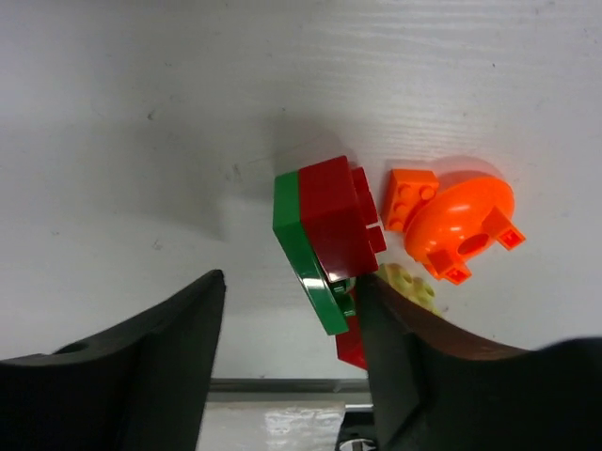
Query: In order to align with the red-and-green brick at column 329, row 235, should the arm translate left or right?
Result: Right
